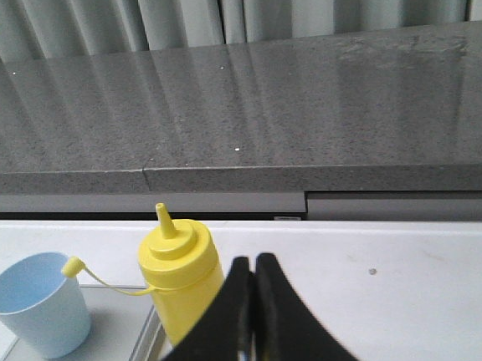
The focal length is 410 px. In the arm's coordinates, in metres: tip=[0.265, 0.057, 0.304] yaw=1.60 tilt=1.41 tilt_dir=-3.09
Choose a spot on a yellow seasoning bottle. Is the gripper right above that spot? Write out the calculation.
Yellow seasoning bottle: pixel (178, 258)
Where the gripper would land: below the picture
Error right in the picture ≈ -0.081 m
Error up in the picture ≈ 0.155 m
Picture right, in the arm's axes = (cos(yaw), sin(yaw)) = (cos(1.60), sin(1.60)) = (-0.029, 1.000)
Picture up, in the arm's axes = (-sin(yaw), cos(yaw)) = (-1.000, -0.029)
Move = error right × picture right + error up × picture up = -0.081 × (-0.029, 1.000) + 0.155 × (-1.000, -0.029) = (-0.153, -0.085) m
New position = tip + move = (0.265, 0.057) + (-0.153, -0.085) = (0.112, -0.028) m
Length of the move = √((-0.153)² + (-0.085)²) = 0.175 m
Lined up (within 0.02 m)? 0.175 ≥ 0.02, so no
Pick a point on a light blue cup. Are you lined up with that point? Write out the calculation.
Light blue cup: pixel (37, 312)
Where the gripper would land: below the picture
Error right in the picture ≈ -0.224 m
Error up in the picture ≈ 0.169 m
Picture right, in the arm's axes = (cos(yaw), sin(yaw)) = (cos(1.60), sin(1.60)) = (-0.029, 1.000)
Picture up, in the arm's axes = (-sin(yaw), cos(yaw)) = (-1.000, -0.029)
Move = error right × picture right + error up × picture up = -0.224 × (-0.029, 1.000) + 0.169 × (-1.000, -0.029) = (-0.163, -0.229) m
New position = tip + move = (0.265, 0.057) + (-0.163, -0.229) = (0.102, -0.172) m
Length of the move = √((-0.163)² + (-0.229)²) = 0.281 m
Lined up (within 0.02 m)? 0.281 ≥ 0.02, so no
